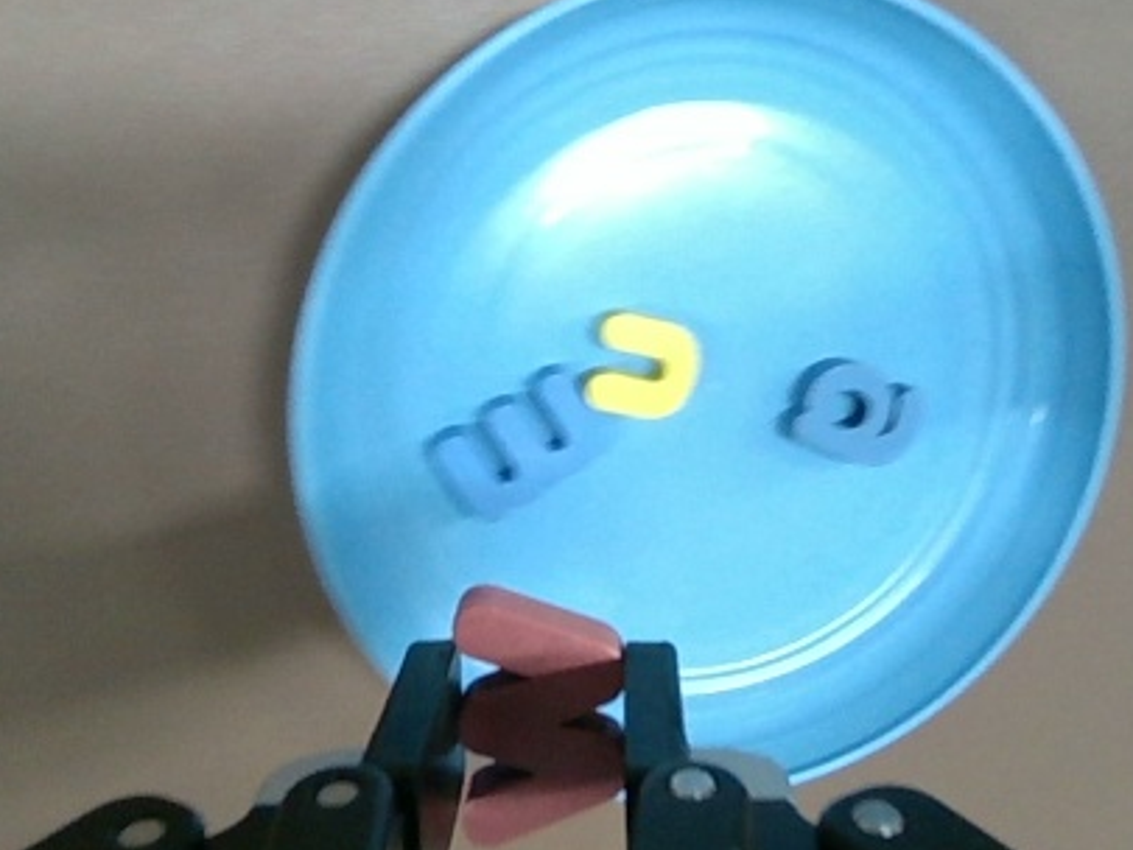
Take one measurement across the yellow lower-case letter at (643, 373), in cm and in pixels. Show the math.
Physical size ≈ 2.3 cm
Endpoints: (633, 416), (656, 318)
Apparent size = sqrt((656 - 633)^2 + (416 - 318)^2) = 101 px
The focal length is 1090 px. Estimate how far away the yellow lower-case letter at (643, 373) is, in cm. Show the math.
Distance from the camera = focal length * physical size / apparent size = 1090 * 2.3 / 101 = 24.8 cm
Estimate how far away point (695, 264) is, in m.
0.255
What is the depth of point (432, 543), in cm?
24.7
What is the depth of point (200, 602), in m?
0.247
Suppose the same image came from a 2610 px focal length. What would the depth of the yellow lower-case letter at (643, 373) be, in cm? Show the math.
Distance from the camera = focal length * physical size / apparent size = 2610 * 2.3 / 101 = 59.4 cm
